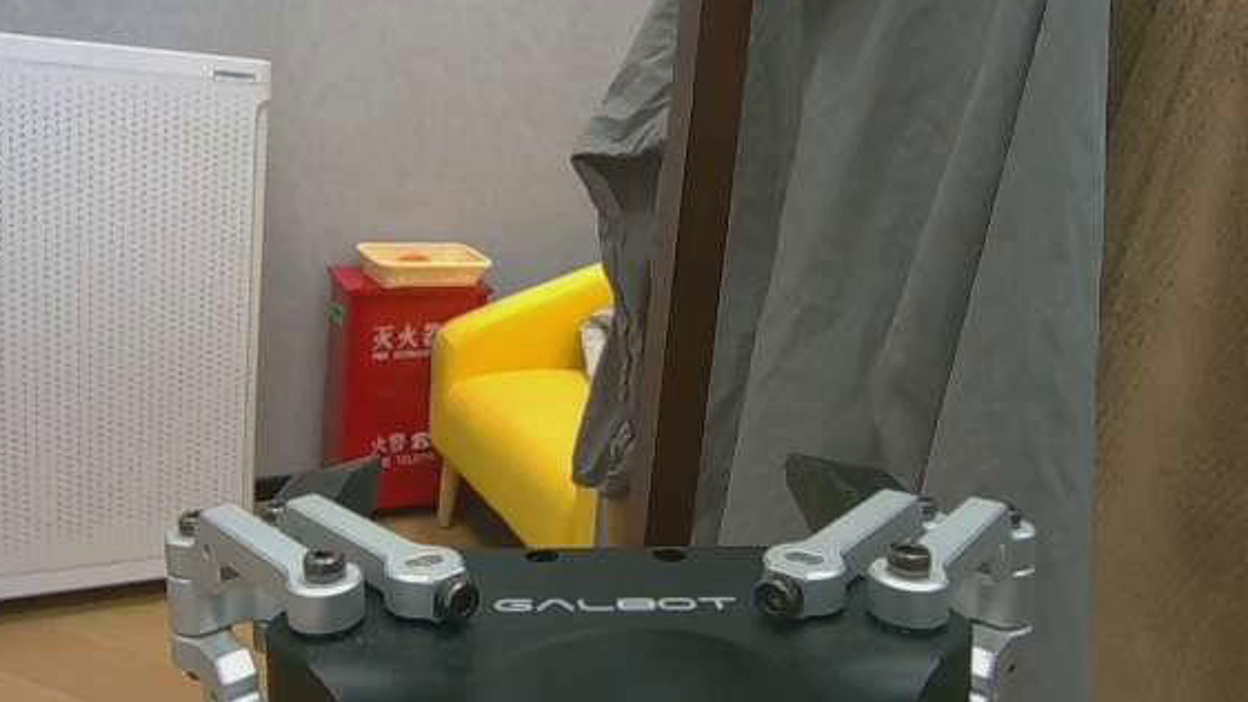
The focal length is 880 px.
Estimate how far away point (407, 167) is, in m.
2.176
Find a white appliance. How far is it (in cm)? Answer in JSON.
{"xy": [85, 176], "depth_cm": 152.7}
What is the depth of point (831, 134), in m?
0.612
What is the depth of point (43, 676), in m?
1.550
